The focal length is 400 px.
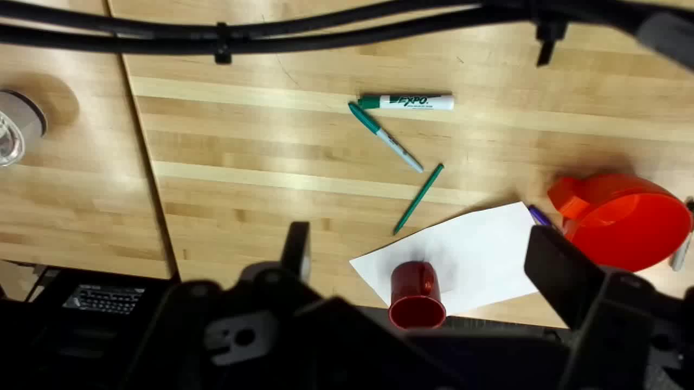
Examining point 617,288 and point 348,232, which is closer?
point 617,288

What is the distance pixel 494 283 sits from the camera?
687mm

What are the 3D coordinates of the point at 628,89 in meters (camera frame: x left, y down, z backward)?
(-0.340, -0.130, -0.482)

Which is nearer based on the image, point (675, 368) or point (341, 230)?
point (675, 368)

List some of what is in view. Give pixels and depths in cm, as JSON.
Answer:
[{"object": "thin marker", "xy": [387, 138], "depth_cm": 53.8}, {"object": "thick marker", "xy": [407, 102], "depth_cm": 50.1}, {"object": "paper", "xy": [482, 260], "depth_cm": 66.0}, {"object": "dark red mug", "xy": [415, 292], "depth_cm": 60.7}, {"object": "slim pen", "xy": [418, 199], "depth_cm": 59.5}]

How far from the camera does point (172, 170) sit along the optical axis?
2.007 ft

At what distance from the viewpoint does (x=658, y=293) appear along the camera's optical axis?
11.5cm

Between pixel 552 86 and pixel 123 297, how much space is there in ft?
3.651

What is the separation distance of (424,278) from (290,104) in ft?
1.111

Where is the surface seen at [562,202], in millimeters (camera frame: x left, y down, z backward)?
(-275, 8, -510)

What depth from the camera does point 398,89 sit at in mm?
508

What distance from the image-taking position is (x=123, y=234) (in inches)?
27.38

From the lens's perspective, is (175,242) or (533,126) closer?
(533,126)

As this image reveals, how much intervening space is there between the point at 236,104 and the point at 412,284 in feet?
1.229

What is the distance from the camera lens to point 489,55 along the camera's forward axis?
18.70 inches

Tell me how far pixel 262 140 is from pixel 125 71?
7.79 inches

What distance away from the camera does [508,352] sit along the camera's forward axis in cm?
8.9

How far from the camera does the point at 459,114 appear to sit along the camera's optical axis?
1.705 ft
